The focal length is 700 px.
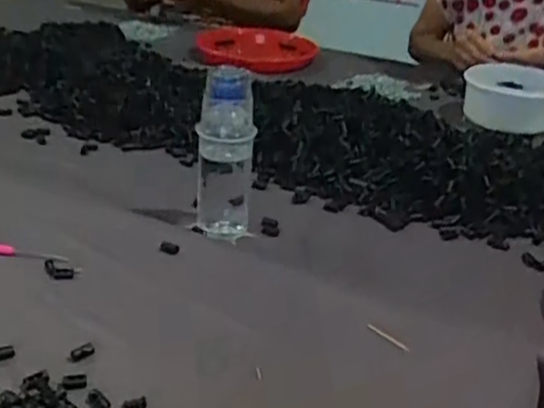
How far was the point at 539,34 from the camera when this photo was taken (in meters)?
1.337

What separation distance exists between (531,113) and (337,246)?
19.67 inches

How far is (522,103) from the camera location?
1100 millimetres

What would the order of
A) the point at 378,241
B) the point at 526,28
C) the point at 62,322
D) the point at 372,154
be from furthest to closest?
the point at 526,28
the point at 372,154
the point at 378,241
the point at 62,322

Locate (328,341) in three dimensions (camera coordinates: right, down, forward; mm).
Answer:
(53, 128, 652)

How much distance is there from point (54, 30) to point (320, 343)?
3.021 ft

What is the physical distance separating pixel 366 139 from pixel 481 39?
1.912 ft

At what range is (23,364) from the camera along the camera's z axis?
0.554m

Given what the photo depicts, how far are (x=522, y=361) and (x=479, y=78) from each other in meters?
0.591

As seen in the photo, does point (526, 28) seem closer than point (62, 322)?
No

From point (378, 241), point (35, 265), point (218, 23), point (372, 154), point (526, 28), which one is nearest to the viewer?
point (35, 265)

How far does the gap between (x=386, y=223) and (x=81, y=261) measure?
1.160ft

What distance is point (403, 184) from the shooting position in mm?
875

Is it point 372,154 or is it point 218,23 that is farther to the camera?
point 218,23

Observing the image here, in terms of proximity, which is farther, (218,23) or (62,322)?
(218,23)

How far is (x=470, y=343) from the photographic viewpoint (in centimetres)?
68.5

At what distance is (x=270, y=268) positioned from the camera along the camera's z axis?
726mm

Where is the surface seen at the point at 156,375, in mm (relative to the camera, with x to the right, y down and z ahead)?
(-101, 150, 606)

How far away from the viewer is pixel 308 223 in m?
0.829

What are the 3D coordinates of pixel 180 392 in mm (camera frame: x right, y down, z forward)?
(-81, 167, 616)

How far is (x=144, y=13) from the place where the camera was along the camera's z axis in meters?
1.478

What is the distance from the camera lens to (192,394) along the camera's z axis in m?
0.619

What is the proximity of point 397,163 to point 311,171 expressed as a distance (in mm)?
111
